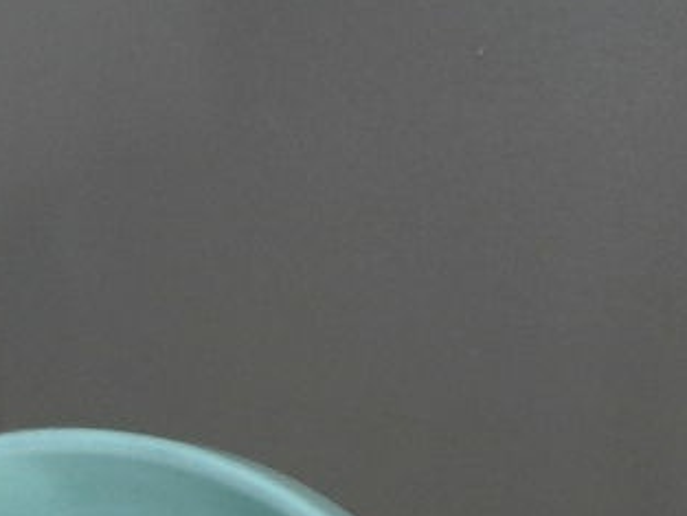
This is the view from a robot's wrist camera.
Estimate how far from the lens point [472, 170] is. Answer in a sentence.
In camera coordinates, point [472, 170] has a depth of 11 inches.

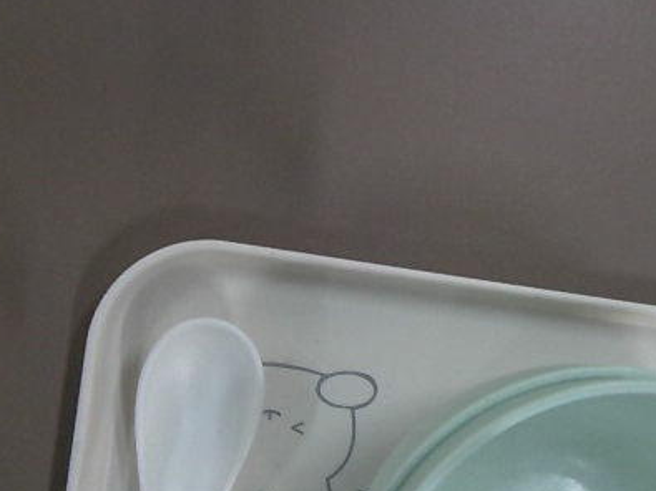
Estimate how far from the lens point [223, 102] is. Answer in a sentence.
In camera coordinates, point [223, 102] has a depth of 9 inches.

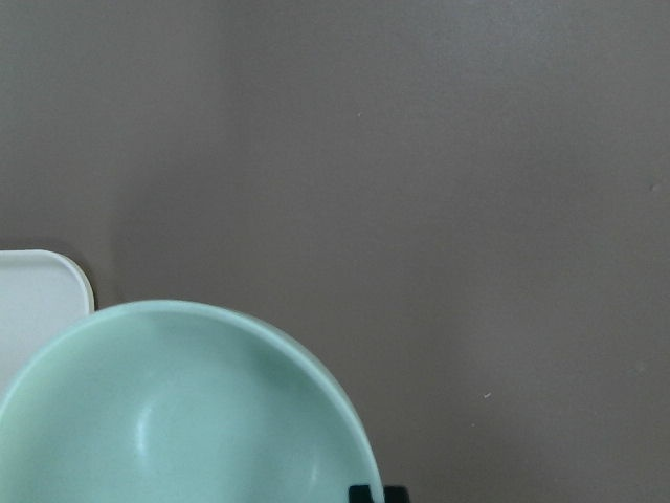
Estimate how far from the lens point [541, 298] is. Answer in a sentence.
In camera coordinates, point [541, 298] has a depth of 10 inches.

